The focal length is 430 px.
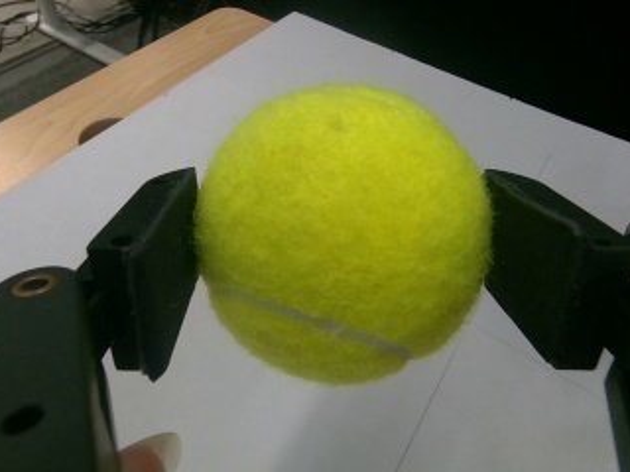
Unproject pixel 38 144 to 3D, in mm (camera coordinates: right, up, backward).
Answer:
(-230, 76, -350)

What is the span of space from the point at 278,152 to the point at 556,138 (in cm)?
36.5

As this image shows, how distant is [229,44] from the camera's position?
0.468m

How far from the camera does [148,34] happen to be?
172.5cm

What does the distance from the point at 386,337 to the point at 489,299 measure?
199mm

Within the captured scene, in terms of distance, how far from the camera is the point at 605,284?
78mm

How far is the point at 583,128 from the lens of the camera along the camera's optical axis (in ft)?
1.262

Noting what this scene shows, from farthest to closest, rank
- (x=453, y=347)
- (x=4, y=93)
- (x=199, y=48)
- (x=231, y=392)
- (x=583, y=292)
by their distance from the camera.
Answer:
(x=4, y=93) > (x=199, y=48) > (x=453, y=347) > (x=231, y=392) > (x=583, y=292)

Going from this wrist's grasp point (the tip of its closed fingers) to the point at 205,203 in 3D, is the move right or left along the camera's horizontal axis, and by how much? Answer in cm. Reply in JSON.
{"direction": "left", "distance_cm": 2.9}

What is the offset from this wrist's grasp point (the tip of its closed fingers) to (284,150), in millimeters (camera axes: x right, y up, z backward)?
(-10, 13, 20)

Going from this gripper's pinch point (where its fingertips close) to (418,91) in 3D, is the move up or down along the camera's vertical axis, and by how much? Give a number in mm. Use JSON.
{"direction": "up", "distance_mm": 132}

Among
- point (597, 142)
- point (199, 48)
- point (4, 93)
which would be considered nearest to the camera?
point (597, 142)

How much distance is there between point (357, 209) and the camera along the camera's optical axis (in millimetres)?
84

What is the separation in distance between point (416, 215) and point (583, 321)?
0.037 meters

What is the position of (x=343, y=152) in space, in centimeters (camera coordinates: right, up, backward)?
(0.6, 1.7, -8.5)

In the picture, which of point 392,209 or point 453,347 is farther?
point 453,347

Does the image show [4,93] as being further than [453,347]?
Yes

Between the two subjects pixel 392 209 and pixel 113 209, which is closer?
pixel 392 209

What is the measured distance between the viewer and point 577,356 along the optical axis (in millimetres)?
84

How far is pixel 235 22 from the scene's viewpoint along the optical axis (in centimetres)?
49.9

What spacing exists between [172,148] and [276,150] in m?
0.263

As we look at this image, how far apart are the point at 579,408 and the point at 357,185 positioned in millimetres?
222

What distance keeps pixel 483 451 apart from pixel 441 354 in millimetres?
51

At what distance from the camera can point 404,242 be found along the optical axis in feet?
0.280

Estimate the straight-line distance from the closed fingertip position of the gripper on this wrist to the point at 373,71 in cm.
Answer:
35.1

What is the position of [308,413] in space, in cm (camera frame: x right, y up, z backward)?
(-0.4, -8.9, -21.4)

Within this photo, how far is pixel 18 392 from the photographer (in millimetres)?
53
